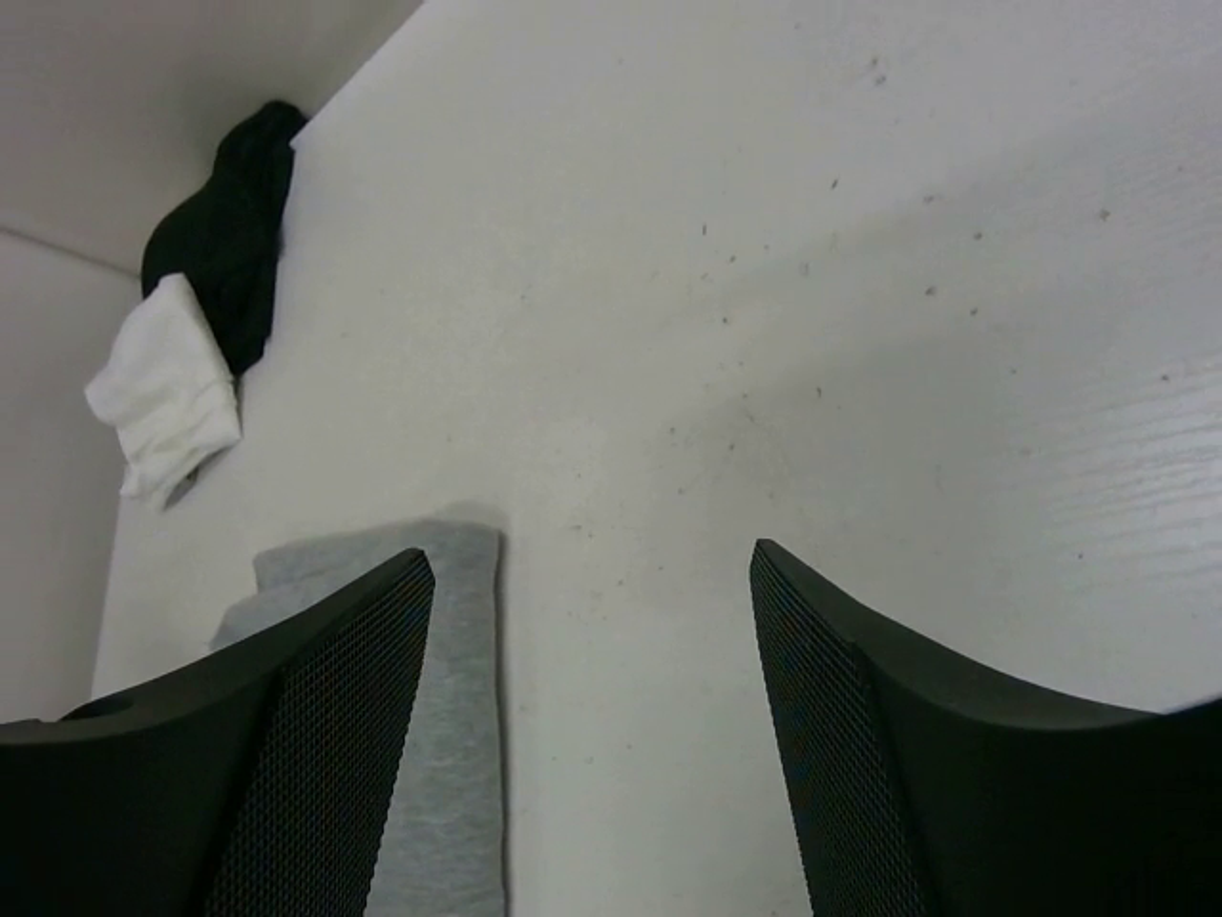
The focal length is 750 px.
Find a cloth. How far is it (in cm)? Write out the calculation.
Location: (163, 390)
Edges: (131, 313), (190, 475)
Apparent size = sqrt((190 - 131)^2 + (475 - 313)^2) = 172 px
Real size: about 12.8 cm
Distance from the camera = focal length * real size / apparent size = 750 * 12.8 / 172 = 55.8 cm
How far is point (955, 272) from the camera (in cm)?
21.7
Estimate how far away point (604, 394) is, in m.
0.303
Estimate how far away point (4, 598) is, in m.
0.692
